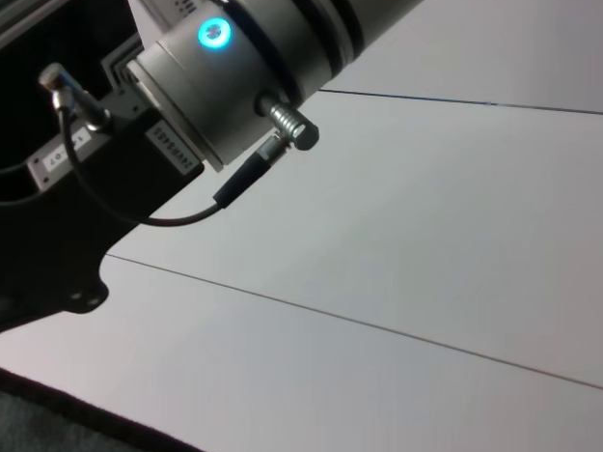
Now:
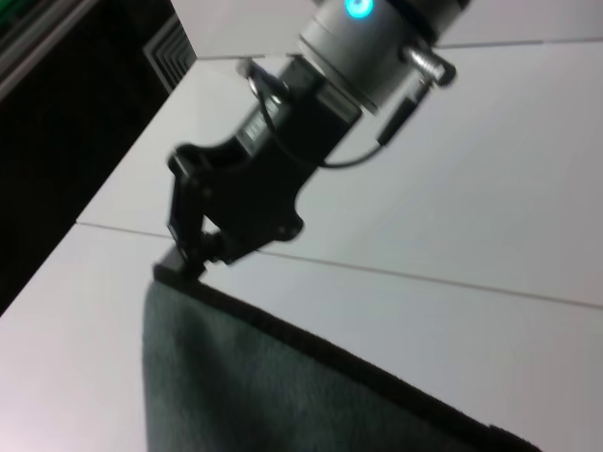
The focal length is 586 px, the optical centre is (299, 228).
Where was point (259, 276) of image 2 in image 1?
[184, 304]
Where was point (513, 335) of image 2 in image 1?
[437, 392]
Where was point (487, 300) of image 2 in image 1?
[415, 353]
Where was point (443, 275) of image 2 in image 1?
[374, 322]
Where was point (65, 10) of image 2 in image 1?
[24, 10]
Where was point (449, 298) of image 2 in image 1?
[377, 347]
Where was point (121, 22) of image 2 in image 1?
[82, 31]
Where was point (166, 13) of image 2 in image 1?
[130, 29]
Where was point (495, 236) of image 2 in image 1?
[429, 288]
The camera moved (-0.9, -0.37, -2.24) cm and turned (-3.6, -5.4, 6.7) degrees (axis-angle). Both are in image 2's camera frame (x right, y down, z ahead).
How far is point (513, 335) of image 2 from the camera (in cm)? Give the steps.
Same point in image 1: (437, 392)
Lens distortion: small
Corrected for the turn = (437, 392) rotated by (3.6, 5.4, -6.7) degrees = (511, 336)
Parallax in x = 511 − 513 = -2 px, too small to triangulate
Estimated depth ≈ 52.3 cm
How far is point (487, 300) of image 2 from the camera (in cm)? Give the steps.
Same point in image 1: (415, 353)
Lens distortion: small
Corrected for the turn = (415, 353) rotated by (3.6, 5.4, -6.7) degrees = (484, 300)
Parallax in x = 484 − 487 = -3 px, too small to triangulate
Estimated depth ≈ 55.2 cm
